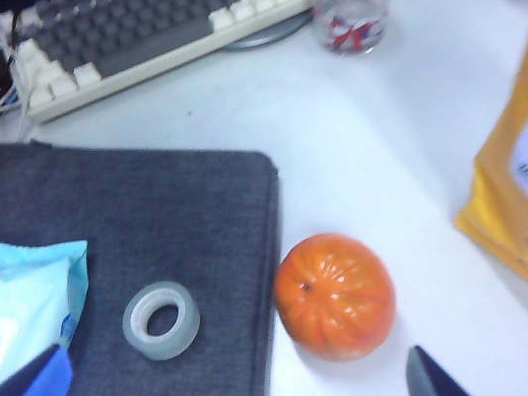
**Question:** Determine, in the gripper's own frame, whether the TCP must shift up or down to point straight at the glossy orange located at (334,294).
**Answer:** In gripper coordinates, pointing straight at the glossy orange located at (334,294) requires the gripper to move down.

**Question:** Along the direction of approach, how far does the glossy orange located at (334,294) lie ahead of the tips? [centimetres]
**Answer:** The glossy orange located at (334,294) is 12.9 centimetres ahead.

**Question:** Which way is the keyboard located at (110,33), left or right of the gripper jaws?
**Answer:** Confirmed: left.

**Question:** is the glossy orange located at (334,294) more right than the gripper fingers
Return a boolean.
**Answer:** True

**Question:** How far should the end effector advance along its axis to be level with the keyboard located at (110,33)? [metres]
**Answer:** Around 0.393 metres to go.

